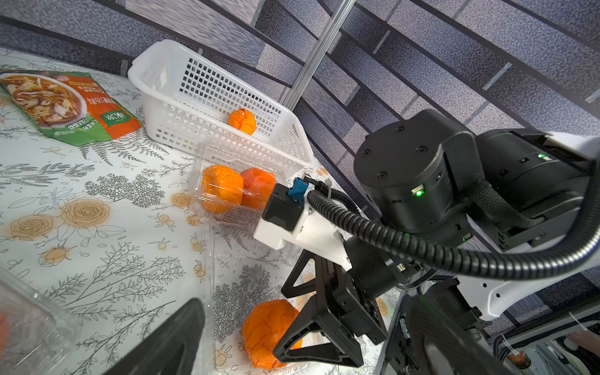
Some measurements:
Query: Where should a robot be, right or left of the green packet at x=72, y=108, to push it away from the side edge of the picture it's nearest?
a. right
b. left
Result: b.
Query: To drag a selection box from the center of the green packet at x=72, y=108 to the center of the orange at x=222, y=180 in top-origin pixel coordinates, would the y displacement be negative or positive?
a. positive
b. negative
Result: a.
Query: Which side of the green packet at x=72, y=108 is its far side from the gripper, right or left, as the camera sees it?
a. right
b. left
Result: b.
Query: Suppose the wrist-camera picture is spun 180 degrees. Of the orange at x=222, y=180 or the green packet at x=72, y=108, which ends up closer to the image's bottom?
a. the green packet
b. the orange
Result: a.
